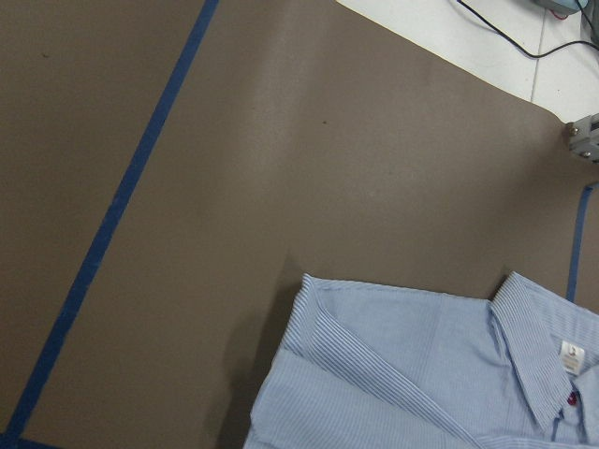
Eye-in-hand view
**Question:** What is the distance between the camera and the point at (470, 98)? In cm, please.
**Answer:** 41.4 centimetres

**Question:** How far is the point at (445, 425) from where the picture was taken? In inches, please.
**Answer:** 13.2 inches

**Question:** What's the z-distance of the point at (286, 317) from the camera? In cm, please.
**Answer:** 32.0 centimetres

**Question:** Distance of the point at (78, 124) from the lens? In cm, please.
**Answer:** 30.2 centimetres

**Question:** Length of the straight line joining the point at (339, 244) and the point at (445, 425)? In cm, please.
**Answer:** 16.1 centimetres

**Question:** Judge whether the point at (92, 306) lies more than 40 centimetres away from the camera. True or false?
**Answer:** false

